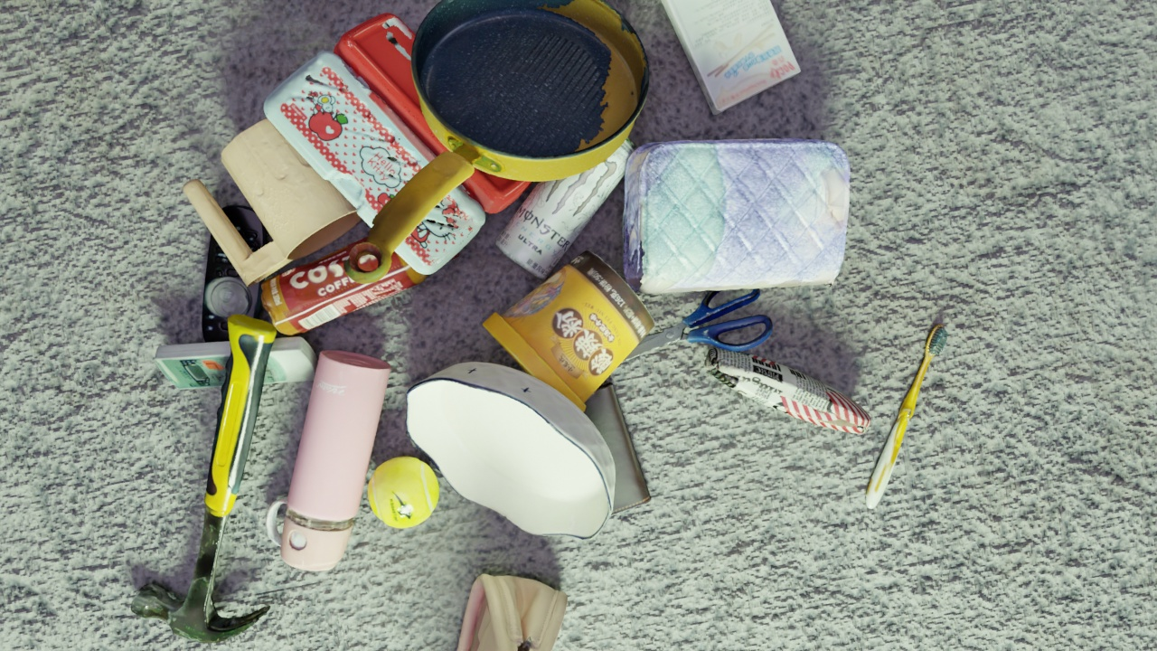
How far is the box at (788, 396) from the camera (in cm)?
77.2
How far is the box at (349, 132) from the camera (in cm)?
71.6
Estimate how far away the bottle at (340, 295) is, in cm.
75.3
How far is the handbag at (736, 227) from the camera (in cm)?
73.5
